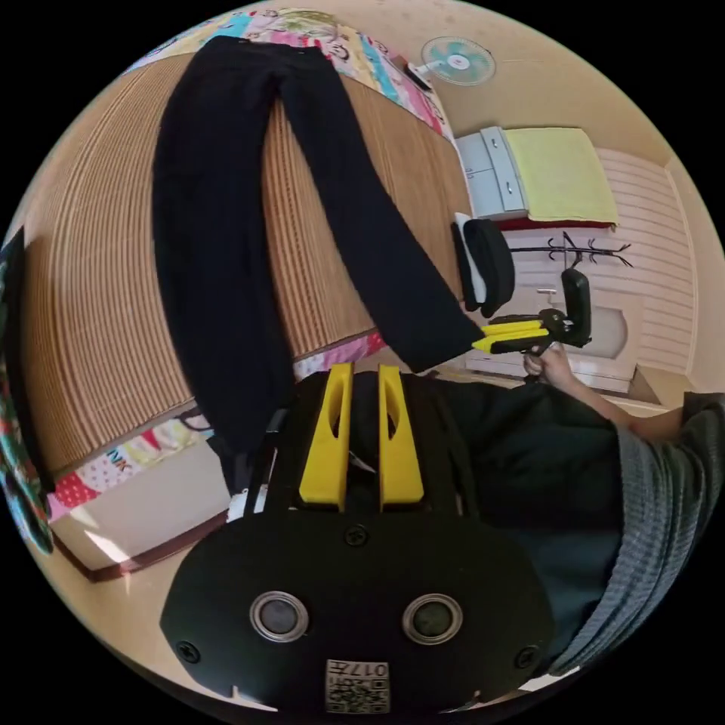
Q1. Determine the distance from the spot at <183, 385> to the spot at <234, 226>. (Unit: meters) No need to be exact.
A1. 0.23 m

Q2. How much farther from the viewer is the spot at <217, 416> than the spot at <204, 241> (meters)? No need to be exact.
A2. 0.06 m

Q3. How far does the camera sit from the spot at <203, 229> (meters)? No need to be exact.
A3. 0.19 m

Q4. What's the depth of the spot at <183, 385> in this frame (meters)? No need to be exact.
A4. 0.23 m

Q5. Need depth of the spot at <234, 226> from the camera. (Unit: meters) No need to be exact.
A5. 0.22 m

Q6. Is the camera closer to the spot at <448, 544> than to the spot at <193, 419>? Return a boolean.
A6. true

Q7. The spot at <204, 241> to the spot at <193, 419>, how far (meters)? No need to be exact.
A7. 0.25 m

